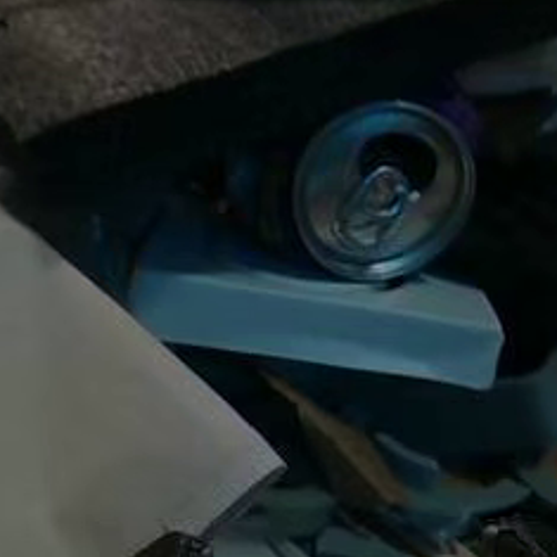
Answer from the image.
[request] To grasp the can, what opening width is needed in mm? Return JSON.
[reply] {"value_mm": 51}
[request] Of the can and the white paper at [53, 437], which has the smaller depth? Return JSON.
[reply] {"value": "white paper"}
